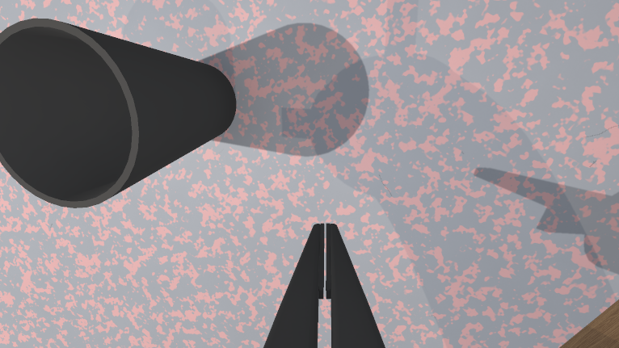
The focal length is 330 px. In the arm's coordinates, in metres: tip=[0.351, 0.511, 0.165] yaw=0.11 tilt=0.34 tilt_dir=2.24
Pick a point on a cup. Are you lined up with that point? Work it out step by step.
Cup: pixel (84, 111)
Where the gripper would land: (352, 166)
Gap right in the picture ≈ -0.139 m
Gap up in the picture ≈ 0.043 m
Picture right, in the arm's axes = (cos(yaw), sin(yaw)) = (cos(0.11), sin(0.11)) = (0.994, 0.110)
Picture up, in the arm's axes = (-sin(yaw), cos(yaw)) = (-0.110, 0.994)
Move = gap right × picture right + gap up × picture up = -0.139 × (0.994, 0.110) + 0.043 × (-0.110, 0.994) = (-0.143, 0.027) m
Target = tip + move = (0.351, 0.511) + (-0.143, 0.027) = (0.208, 0.538) m
Length of the move = √((-0.143)² + 0.027²) = 0.146 m
Lined up (within 0.02 m)? 0.146 ≥ 0.02, so no
